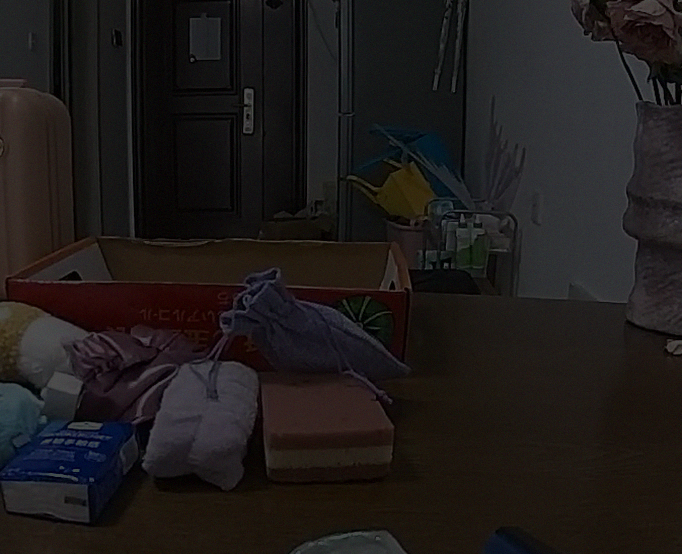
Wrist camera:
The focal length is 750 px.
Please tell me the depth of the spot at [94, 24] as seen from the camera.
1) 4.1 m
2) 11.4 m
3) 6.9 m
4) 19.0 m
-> 1)
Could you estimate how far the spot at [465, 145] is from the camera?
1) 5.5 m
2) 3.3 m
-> 2)
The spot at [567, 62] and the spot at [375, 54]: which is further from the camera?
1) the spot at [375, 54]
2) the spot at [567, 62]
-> 1)
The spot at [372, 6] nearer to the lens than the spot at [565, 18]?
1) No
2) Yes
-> 1)
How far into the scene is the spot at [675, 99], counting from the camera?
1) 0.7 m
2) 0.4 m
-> 1)
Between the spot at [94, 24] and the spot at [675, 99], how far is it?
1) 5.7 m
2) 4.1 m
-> 2)
